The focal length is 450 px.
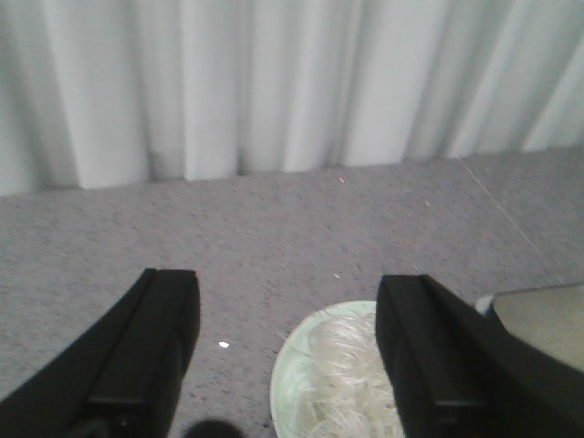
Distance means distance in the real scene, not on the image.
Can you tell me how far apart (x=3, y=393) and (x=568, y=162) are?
78.6cm

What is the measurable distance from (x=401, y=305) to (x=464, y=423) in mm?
29

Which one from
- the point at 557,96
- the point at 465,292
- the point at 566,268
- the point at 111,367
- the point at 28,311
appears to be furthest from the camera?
the point at 557,96

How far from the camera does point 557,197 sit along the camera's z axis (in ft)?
2.096

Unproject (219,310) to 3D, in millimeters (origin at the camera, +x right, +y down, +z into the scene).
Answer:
(-74, 114, 455)

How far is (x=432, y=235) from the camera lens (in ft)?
1.837

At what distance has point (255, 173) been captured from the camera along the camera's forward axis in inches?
25.44

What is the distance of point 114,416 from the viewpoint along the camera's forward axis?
0.073m

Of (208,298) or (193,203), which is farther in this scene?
(193,203)

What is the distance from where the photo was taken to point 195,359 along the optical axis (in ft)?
1.358

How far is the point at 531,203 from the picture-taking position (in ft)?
2.046

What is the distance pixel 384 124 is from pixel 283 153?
0.488ft

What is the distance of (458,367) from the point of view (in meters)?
0.083

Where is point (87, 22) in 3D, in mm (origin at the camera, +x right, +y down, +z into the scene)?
(-212, -182, 466)

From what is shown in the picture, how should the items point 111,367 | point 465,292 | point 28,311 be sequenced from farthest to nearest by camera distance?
point 465,292 > point 28,311 > point 111,367

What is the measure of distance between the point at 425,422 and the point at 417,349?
0.042 ft

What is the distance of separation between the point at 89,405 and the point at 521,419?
67 mm

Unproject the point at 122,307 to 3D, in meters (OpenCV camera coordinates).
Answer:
(-0.036, 0.023, 0.095)

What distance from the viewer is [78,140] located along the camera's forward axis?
0.542m

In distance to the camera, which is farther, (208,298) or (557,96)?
(557,96)

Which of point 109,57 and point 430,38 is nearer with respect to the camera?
point 109,57

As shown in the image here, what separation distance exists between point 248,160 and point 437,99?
0.950 ft

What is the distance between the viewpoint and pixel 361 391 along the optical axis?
0.333 meters
